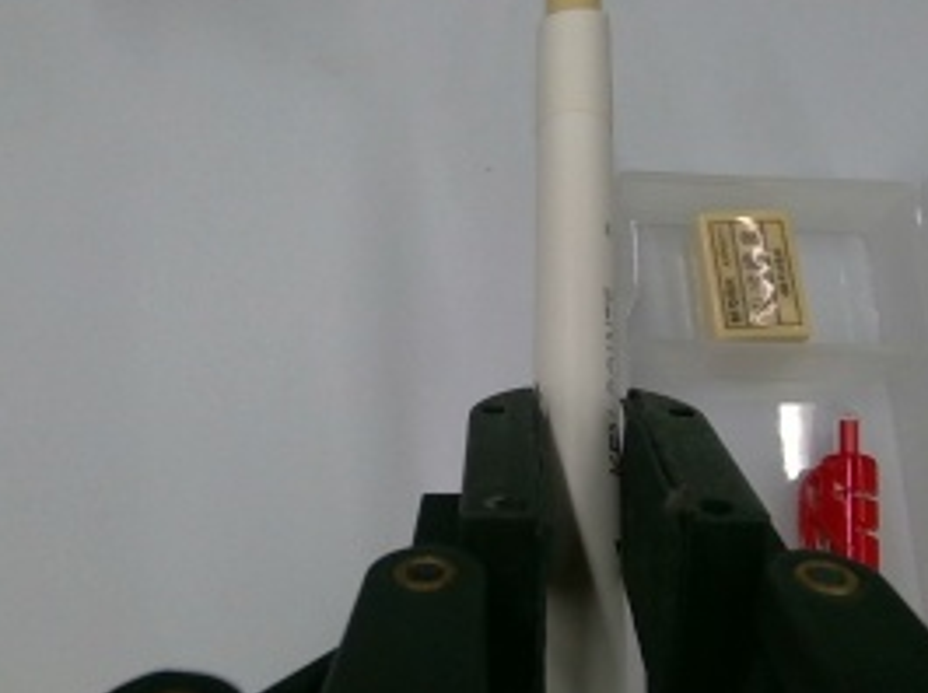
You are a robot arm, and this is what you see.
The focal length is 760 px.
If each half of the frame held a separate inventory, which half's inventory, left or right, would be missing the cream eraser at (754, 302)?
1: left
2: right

1: left

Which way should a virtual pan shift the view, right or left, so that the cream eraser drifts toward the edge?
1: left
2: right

1: left

